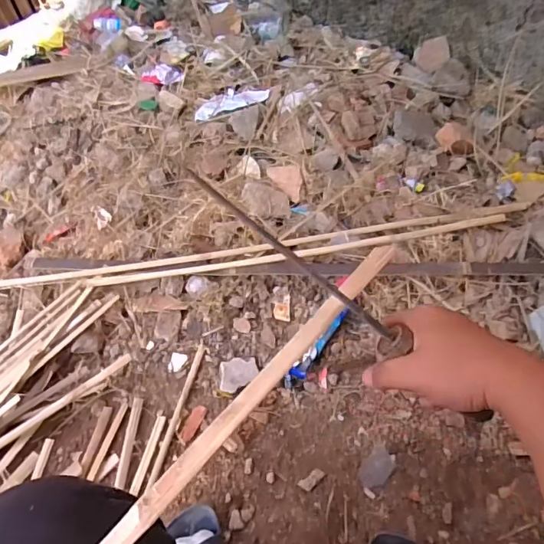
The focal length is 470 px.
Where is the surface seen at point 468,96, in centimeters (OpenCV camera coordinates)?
(48.7, -43.6, 116.8)

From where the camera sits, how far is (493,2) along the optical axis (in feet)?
3.557

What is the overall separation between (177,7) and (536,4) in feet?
3.144

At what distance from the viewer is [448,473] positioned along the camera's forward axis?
29.27 inches

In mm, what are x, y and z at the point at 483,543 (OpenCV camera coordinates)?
(304, 392, 680)

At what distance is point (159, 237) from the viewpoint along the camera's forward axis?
95.5 centimetres

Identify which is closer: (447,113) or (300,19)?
(447,113)

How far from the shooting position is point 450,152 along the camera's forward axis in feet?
3.367

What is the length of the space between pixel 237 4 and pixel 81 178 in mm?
724

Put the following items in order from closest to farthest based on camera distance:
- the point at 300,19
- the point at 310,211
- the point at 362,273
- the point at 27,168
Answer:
the point at 362,273 → the point at 310,211 → the point at 27,168 → the point at 300,19

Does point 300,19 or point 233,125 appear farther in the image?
point 300,19

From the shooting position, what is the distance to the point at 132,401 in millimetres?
817

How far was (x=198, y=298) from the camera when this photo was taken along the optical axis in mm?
893

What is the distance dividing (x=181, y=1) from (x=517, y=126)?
100.8 centimetres

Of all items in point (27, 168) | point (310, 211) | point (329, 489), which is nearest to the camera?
point (329, 489)

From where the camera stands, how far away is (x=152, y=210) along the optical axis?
100.8 centimetres

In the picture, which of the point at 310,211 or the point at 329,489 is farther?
the point at 310,211

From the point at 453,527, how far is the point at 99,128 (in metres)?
1.100

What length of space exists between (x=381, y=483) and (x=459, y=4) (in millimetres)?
1075

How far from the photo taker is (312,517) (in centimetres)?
70.9

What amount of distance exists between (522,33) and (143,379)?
112.8cm

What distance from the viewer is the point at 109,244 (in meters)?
0.944

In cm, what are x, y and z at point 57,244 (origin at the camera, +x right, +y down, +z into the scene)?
(-44.4, -5.6, 97.4)
